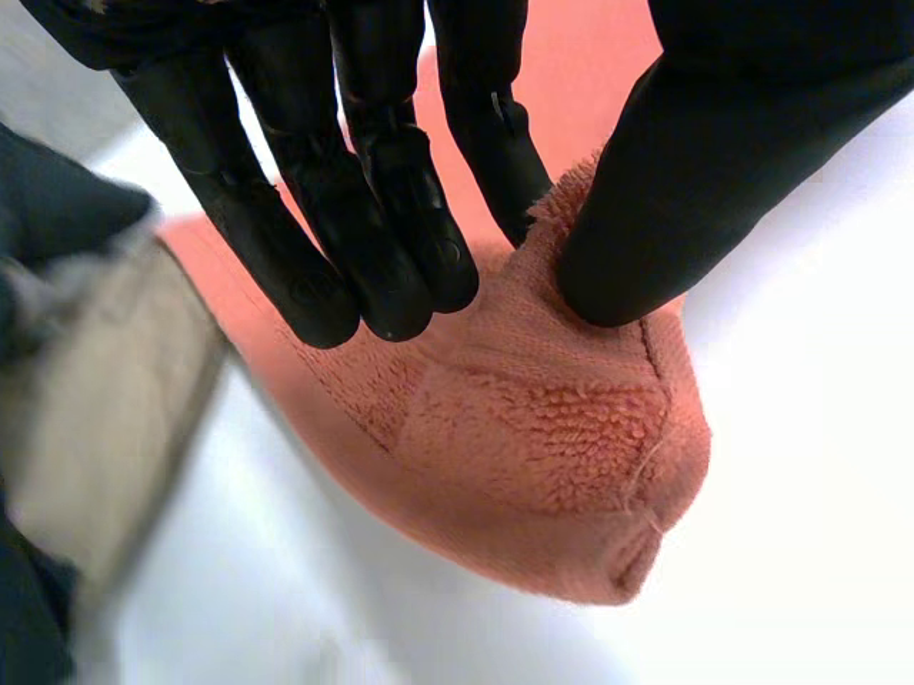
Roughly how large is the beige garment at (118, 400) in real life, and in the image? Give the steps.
Physical size ≈ 13.6 cm
Endpoints: (32, 540), (191, 284)
Size in the image = √((191 − 32)² + (540 − 284)²) = 301 px
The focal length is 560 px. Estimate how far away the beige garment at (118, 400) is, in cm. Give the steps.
Distance from the camera = focal length × physical size ÷ size in the image = 560 × 13.6 ÷ 301 = 25.3 cm
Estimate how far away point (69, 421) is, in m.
0.250
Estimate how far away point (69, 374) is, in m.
0.267
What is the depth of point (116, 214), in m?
0.346
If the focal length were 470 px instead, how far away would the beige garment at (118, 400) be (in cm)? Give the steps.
Distance from the camera = focal length × physical size ÷ size in the image = 470 × 13.6 ÷ 301 = 21.2 cm
